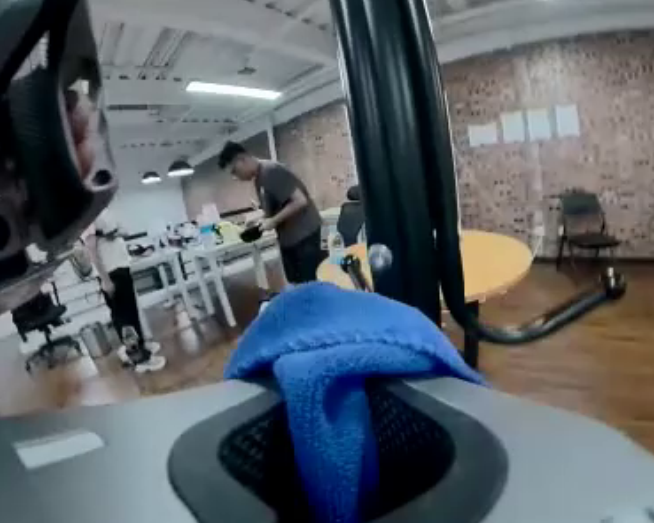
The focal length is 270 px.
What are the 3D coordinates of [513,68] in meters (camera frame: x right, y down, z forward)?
(1.928, -1.978, 1.978)

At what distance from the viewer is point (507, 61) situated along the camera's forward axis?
6.500ft

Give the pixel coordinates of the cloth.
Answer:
(328, 359)

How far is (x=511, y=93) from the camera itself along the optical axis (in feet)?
6.880

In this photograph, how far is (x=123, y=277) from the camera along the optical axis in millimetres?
1937

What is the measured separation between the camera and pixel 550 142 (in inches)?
80.00

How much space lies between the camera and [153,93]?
3.114m

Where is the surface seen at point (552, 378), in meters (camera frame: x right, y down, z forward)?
(1.209, 0.679, 1.145)

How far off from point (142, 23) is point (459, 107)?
3264 millimetres

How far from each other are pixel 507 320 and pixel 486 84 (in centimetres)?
243.7

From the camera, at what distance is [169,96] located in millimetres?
3291

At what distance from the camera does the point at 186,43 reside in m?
2.367

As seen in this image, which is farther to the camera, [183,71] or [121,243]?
[183,71]

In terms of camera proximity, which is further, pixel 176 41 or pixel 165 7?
pixel 176 41

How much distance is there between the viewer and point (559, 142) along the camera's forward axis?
6.471 ft

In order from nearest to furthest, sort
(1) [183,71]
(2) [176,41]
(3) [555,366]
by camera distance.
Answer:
(3) [555,366], (2) [176,41], (1) [183,71]

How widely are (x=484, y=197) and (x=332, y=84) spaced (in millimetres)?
2735

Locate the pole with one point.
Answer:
(397, 135)

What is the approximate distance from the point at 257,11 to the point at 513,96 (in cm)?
279.0
